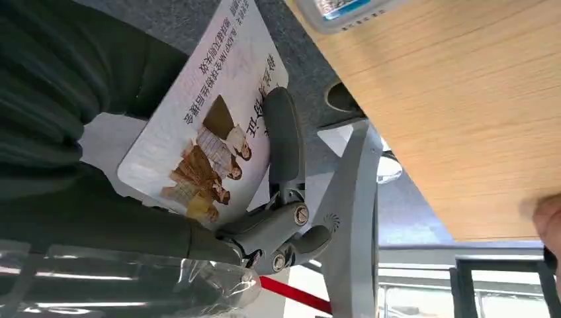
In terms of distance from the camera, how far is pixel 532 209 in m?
0.335
